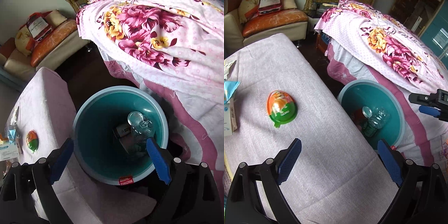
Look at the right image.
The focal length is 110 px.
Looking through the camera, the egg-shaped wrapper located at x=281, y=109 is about 14.8 cm away.
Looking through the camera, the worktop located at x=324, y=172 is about 14.1 cm away.
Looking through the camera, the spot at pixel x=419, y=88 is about 26.3 cm away.
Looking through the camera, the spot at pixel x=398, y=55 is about 29.2 cm away.
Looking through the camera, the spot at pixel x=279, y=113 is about 14.8 cm away.
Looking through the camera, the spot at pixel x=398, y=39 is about 32.9 cm away.
